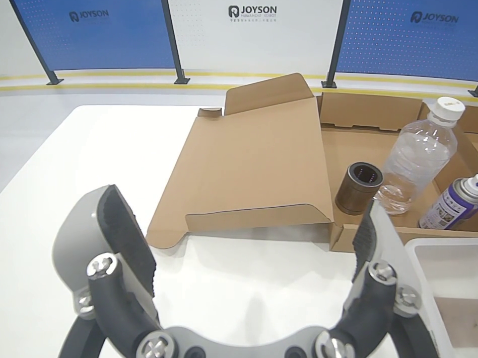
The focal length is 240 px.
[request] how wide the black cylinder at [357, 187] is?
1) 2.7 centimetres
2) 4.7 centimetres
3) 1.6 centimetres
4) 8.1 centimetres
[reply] 2)
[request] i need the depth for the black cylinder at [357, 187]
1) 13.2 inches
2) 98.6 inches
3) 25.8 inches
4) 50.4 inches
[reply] 1)
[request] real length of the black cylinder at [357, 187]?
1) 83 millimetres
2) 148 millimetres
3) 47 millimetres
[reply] 1)
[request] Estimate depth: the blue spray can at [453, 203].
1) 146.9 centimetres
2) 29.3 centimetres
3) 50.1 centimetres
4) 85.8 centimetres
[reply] 2)
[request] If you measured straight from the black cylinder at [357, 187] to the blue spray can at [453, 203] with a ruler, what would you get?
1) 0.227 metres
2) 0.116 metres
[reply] 2)
